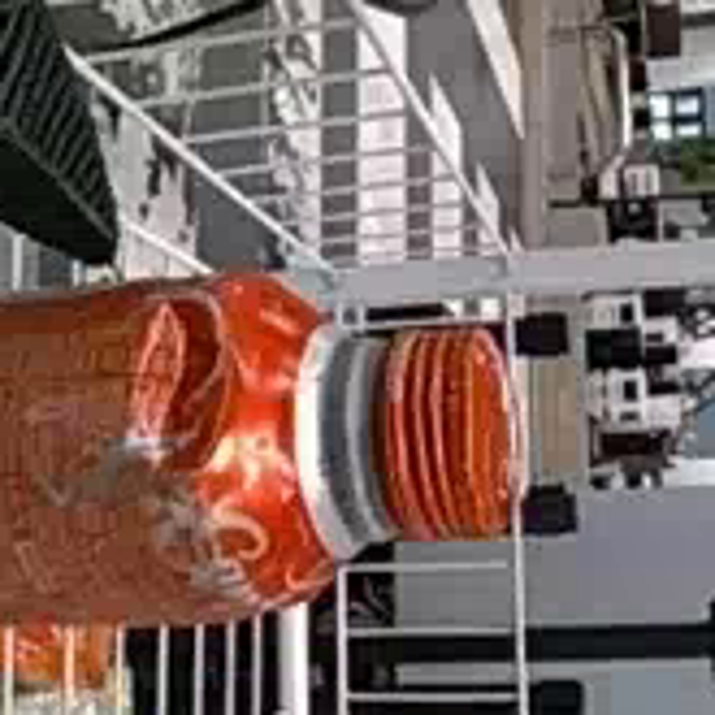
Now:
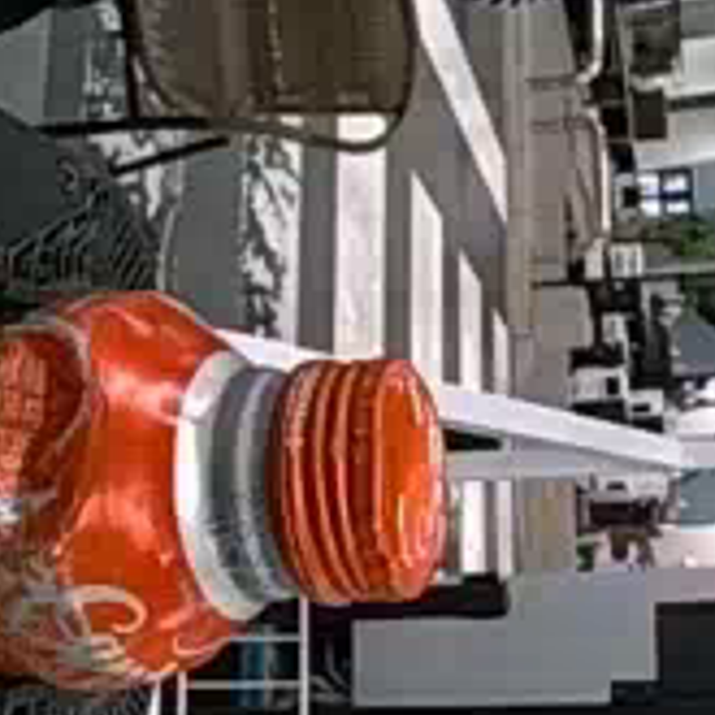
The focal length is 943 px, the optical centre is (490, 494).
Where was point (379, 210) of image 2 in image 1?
[399, 115]
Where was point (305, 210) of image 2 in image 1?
[327, 108]
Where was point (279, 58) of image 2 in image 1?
out of view
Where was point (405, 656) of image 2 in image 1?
[457, 579]
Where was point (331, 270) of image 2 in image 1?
[353, 177]
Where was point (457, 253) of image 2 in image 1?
[475, 167]
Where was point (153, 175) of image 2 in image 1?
[170, 56]
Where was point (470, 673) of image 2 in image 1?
[523, 597]
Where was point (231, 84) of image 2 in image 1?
out of view
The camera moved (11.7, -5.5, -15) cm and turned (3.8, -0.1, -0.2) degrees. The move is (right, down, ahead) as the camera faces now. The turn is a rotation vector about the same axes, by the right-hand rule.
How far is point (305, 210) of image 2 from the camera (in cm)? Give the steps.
Same point in image 1: (327, 108)
Lens distortion: small
Corrected for the turn = (327, 108) rotated by (-3.8, 0.1, 0.2) degrees = (334, 179)
Shift in y = 179 - 210 = -31 px
Pixels from centre = 179 - 494 = -315 px
Depth = (focal length * move down - pixels from centre * move ahead) / shift = (943 * (-5.5) - (-315) * (-15)) / (-31) = (-5186.5 - 4725) / (-31) = -9911.5 / (-31) = 319.7 cm
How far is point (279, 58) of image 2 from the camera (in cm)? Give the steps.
Same point in image 1: out of view, so can't triangulate
Depth by eye: about 179.1 cm
